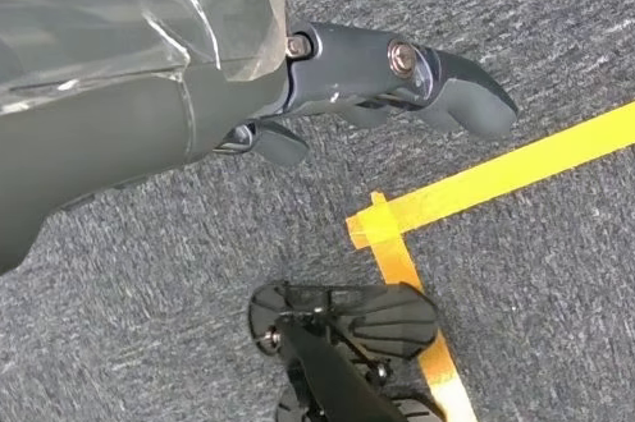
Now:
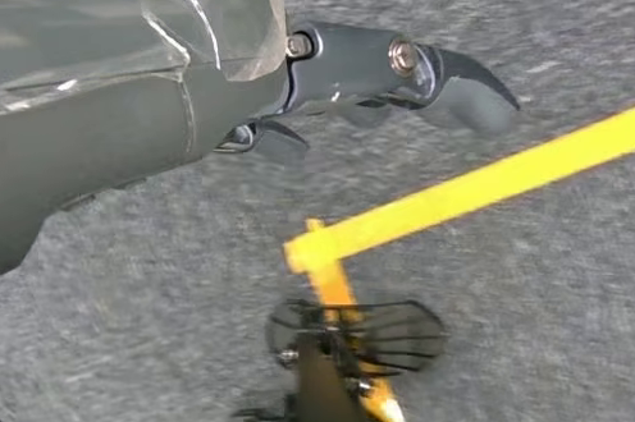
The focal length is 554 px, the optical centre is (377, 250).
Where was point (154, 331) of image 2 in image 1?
[206, 315]
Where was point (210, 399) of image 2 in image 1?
[264, 384]
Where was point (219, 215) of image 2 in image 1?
[277, 191]
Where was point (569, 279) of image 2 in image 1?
out of view
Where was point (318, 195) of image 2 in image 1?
[382, 167]
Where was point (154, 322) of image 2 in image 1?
[206, 305]
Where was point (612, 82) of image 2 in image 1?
out of view
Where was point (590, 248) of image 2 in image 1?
out of view
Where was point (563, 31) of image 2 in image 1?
out of view
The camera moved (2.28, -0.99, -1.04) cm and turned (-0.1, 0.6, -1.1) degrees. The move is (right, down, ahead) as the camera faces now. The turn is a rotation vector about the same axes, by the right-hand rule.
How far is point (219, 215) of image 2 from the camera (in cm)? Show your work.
In image 1: (277, 191)
Lens distortion: small
Corrected for the turn = (277, 191) rotated by (0.1, -0.6, 1.1) degrees = (272, 188)
Disparity in x = 272 - 219 = 53 px
Pixels from centre = 272 - 377 = -105 px
Depth = (focal length * move right - pixels from centre * move ahead) / disparity = (554 * 2.28 - (-105) * (-1.04)) / 53 = (1263.12 - 109.2) / 53 = 1153.92 / 53 = 21.8 cm
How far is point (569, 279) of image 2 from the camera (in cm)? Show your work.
In image 1: out of view, so can't triangulate
Depth: about 20.3 cm
